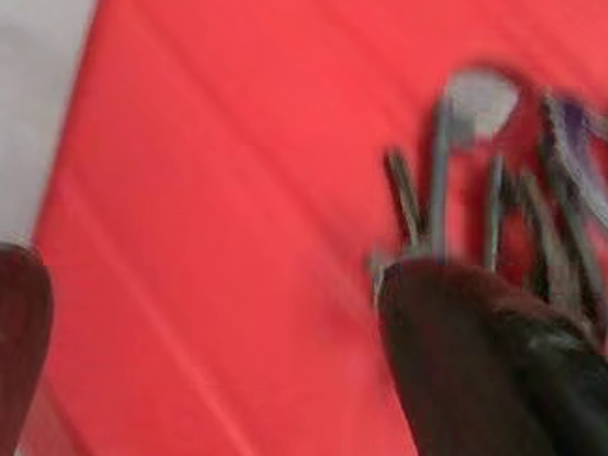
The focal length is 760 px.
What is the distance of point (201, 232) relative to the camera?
0.694 feet

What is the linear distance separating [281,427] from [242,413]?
0.035 feet

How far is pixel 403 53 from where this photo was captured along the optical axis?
0.240m

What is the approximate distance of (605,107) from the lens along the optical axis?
24.0cm

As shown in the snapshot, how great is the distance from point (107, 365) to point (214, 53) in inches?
4.00

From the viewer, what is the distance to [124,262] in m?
0.206

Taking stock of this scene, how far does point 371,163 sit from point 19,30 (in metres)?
0.620

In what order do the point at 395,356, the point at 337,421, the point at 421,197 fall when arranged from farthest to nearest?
the point at 421,197
the point at 337,421
the point at 395,356

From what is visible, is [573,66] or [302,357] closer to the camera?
[302,357]

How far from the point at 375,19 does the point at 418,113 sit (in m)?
0.036

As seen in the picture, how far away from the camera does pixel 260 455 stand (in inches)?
7.60

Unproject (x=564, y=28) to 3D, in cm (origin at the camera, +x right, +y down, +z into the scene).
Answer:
(8.0, -6.3, 25.0)

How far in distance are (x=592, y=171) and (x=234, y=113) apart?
10.4 cm

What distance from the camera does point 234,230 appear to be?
21.3 cm

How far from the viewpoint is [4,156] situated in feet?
2.236

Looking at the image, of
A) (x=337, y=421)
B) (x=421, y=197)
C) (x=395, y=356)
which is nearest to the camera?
(x=395, y=356)

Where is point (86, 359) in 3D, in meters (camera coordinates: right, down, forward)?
(-0.058, 0.035, 0.196)

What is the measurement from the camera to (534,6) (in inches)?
9.91

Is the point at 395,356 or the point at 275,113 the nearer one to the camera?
the point at 395,356

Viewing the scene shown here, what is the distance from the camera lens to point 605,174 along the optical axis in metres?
0.233

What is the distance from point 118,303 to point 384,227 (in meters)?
0.077

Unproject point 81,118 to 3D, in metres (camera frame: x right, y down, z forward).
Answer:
(-0.068, -0.033, 0.221)

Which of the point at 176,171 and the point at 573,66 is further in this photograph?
the point at 573,66
